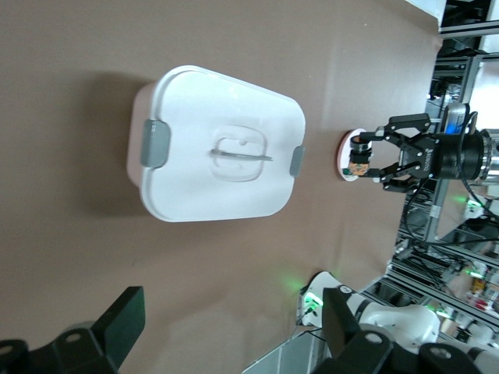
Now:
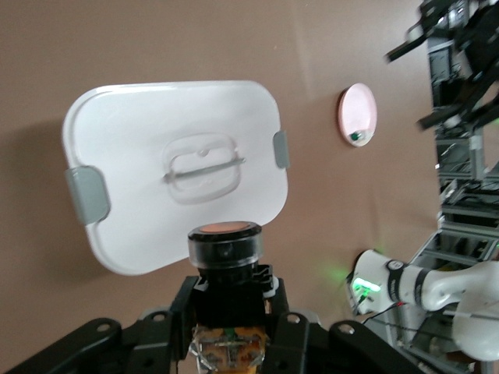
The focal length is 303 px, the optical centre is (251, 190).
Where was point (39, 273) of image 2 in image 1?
[71, 195]
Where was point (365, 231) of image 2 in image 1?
[328, 254]
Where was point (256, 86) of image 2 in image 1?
[296, 105]
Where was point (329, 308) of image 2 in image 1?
[280, 310]
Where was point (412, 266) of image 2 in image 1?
[358, 294]
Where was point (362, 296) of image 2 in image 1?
[310, 309]
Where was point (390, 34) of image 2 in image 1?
[398, 97]
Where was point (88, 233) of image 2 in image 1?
[143, 174]
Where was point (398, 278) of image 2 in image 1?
[345, 300]
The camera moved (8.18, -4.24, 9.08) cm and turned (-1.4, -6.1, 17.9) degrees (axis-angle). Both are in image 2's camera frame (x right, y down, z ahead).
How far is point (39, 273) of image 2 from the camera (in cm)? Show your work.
Same point in image 1: (71, 195)
Lens distortion: small
With the camera's turn undone = (71, 195) rotated by (1.4, 6.1, -17.9) degrees = (120, 235)
Disparity in x = 120 − 39 = 81 px
Pixels from centre = 120 − 251 = -131 px
Depth = (focal length × move right − pixels from centre × move ahead) ÷ disparity = (303 × 8.18 − (-131) × 9.08) ÷ 81 = (2478.54 − (-1189.48)) ÷ 81 = 3668.02 ÷ 81 = 45.3 cm
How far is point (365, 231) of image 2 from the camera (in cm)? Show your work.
Same point in image 1: (328, 254)
Lens distortion: small
With the camera's turn undone = (328, 254) rotated by (1.4, 6.1, -17.9) degrees = (378, 216)
Disparity in y = 216 − 231 = -15 px
Pixels from centre = 216 − 190 = 26 px
Depth = (focal length × move down − pixels from centre × move ahead) ÷ disparity = (303 × (-4.24) − 26 × 9.08) ÷ (-15) = (-1284.72 − 236.08) ÷ (-15) = -1520.8 ÷ (-15) = 101.4 cm
